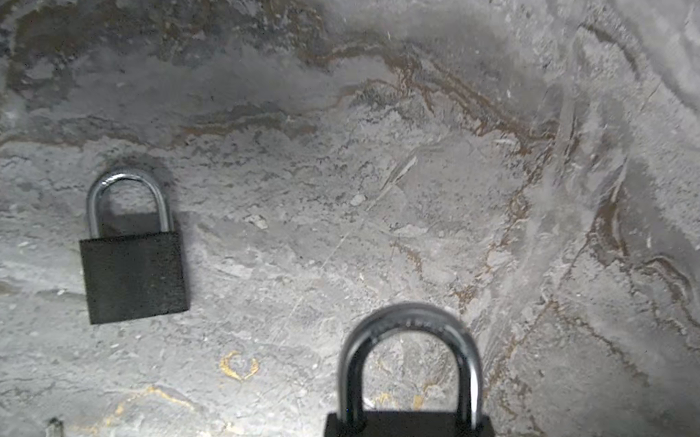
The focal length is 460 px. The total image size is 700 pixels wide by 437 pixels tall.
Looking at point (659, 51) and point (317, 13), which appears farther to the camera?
point (659, 51)

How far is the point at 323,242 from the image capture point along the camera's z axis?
193 millimetres

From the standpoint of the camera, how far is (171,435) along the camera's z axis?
18.6 cm

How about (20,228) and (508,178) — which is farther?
(508,178)

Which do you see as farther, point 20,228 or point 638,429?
point 638,429

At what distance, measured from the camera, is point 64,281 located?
0.595 ft

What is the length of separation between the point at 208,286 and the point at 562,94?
0.17 metres

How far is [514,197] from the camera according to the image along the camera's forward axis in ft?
0.67

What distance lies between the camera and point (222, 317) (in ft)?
0.62

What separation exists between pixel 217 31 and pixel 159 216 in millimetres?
69

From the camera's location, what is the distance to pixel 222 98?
0.19m

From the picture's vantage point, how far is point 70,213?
0.18 m

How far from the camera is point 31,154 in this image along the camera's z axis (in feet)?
0.59

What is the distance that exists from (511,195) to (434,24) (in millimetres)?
77

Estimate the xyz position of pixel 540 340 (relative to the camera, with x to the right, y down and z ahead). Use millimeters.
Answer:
(91, 54, 207)

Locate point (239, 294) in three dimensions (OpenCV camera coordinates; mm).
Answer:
(-43, 29, 189)

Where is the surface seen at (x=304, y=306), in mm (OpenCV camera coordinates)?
(-18, 34, 193)

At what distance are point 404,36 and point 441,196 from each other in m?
0.07

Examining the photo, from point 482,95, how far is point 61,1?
16.1cm

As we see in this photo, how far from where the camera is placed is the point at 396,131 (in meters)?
0.20

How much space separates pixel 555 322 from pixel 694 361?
0.290 feet
